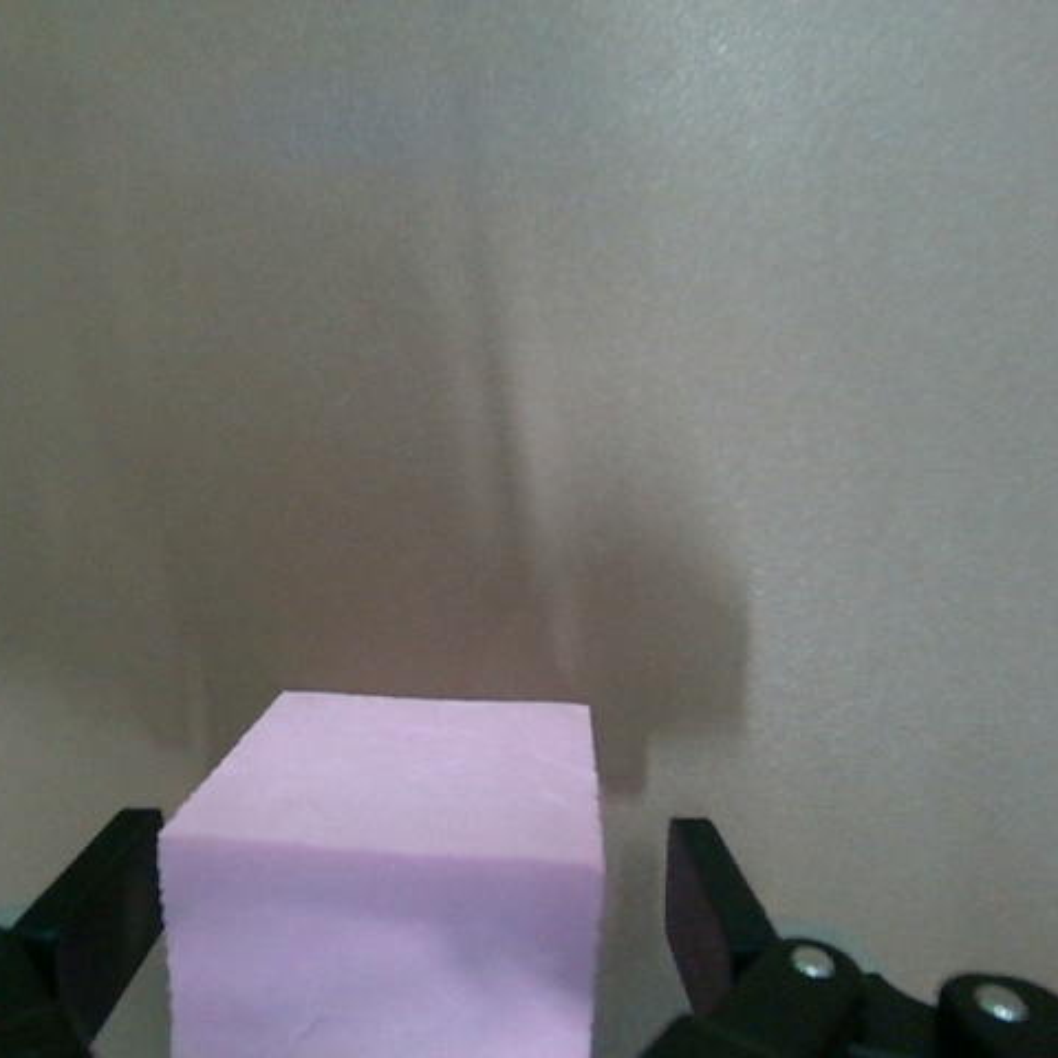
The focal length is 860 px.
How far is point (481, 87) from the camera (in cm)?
15.3
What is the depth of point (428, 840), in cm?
11.7
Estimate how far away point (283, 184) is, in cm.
15.9
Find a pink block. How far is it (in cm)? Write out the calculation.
Pixel: (384, 869)
Edges: (162, 875), (602, 875)
Size in the image = 602 - 162 = 440 px
Physical size ≈ 6.0 cm
Depth = focal length · physical size / size in the image = 860 · 6.0 / 440 = 11.7 cm
